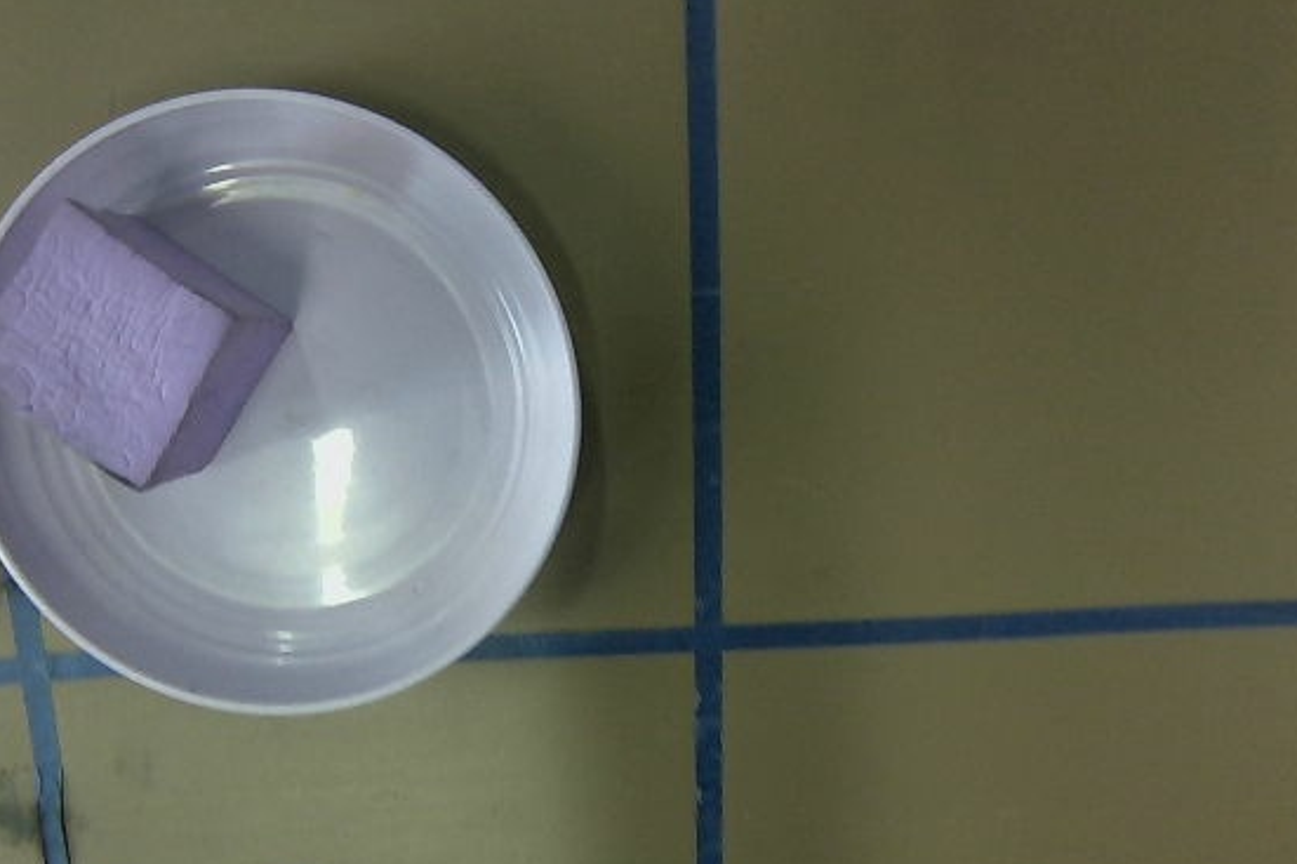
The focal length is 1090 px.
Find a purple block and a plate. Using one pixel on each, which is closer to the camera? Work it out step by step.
Purple block: pixel (132, 351), depth ≈ 31.1 cm
Plate: pixel (375, 512), depth ≈ 37.6 cm
Comparison: 31.1 < 37.6
Closer to the camera: purple block
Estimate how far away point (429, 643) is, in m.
0.369
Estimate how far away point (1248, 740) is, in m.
0.397
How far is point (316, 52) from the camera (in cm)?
35.0
